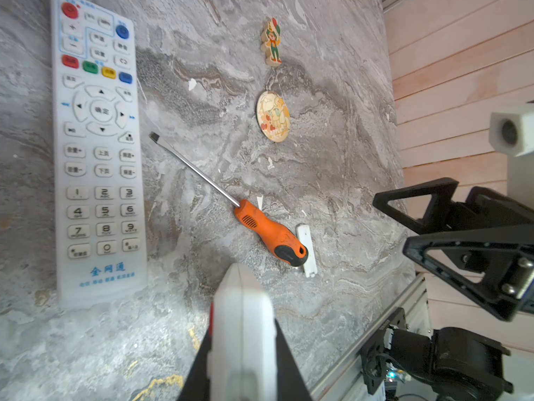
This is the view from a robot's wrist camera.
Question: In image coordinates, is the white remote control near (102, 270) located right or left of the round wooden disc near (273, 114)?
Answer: left

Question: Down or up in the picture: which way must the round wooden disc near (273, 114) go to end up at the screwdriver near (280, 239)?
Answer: down

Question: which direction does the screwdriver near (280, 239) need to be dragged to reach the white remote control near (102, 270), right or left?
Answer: left

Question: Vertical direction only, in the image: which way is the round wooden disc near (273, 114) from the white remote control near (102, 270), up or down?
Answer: up

